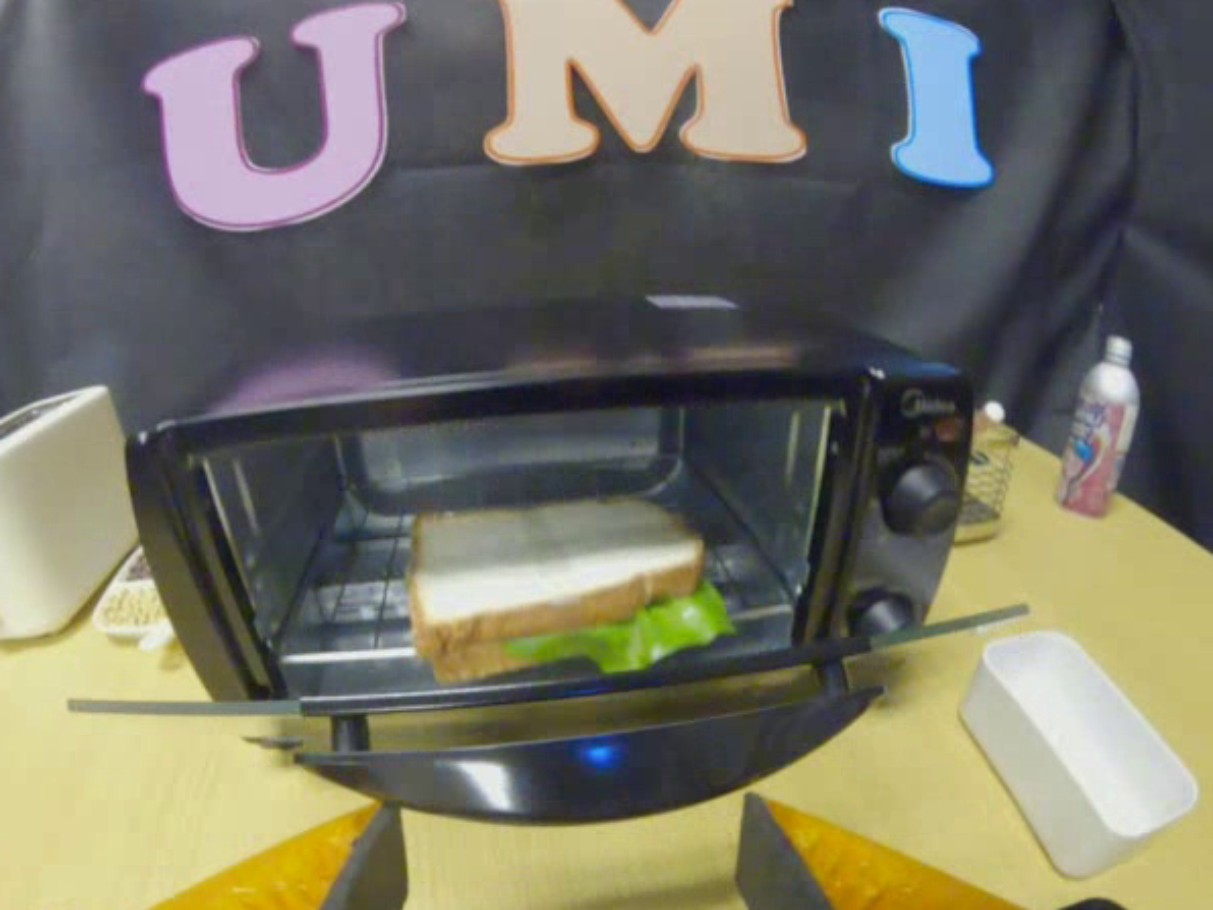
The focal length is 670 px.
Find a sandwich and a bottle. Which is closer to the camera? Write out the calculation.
Sandwich: at (558, 581), depth ~ 24.9 cm
Bottle: at (1110, 397), depth ~ 46.1 cm
Depths: 24.9 < 46.1
Answer: sandwich
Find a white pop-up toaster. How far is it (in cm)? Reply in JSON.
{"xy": [17, 499], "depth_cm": 33.1}
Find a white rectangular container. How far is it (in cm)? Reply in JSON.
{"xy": [1083, 790], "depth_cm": 21.1}
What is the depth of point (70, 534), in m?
0.390
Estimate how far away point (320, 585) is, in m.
0.328
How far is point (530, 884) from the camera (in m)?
0.241
